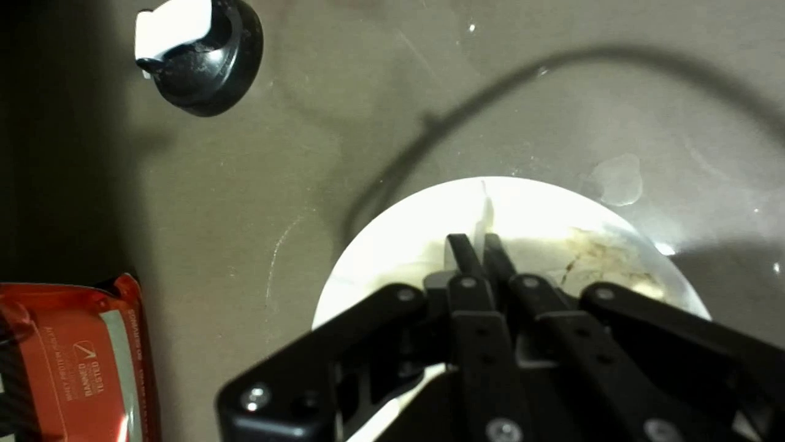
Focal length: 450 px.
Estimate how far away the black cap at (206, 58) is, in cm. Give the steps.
Real size ≈ 8.6 cm
Endpoints: (135, 58), (262, 58)
Size in the image = 262 - 135 = 127 px
Distance = focal length × real size / size in the image = 450 × 8.6 / 127 = 30.5 cm
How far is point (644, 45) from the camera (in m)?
0.228
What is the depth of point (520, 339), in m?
0.124
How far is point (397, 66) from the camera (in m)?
0.286
